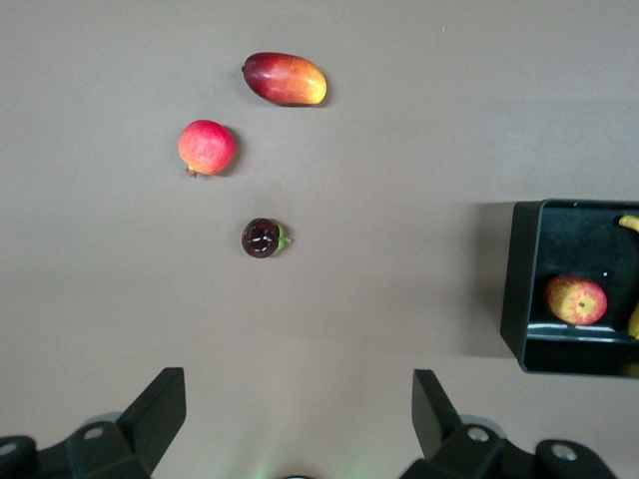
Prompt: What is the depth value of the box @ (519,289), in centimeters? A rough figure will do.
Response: Roughly 55cm from the viewpoint.

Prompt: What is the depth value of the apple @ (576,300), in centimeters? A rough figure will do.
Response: Roughly 55cm from the viewpoint.

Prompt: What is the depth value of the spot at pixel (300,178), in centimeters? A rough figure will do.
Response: Roughly 61cm from the viewpoint.

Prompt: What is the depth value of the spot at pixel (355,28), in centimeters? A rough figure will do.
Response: Roughly 57cm from the viewpoint.

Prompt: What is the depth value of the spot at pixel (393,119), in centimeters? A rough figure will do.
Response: Roughly 58cm from the viewpoint.

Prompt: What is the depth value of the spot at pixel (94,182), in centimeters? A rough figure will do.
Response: Roughly 63cm from the viewpoint.

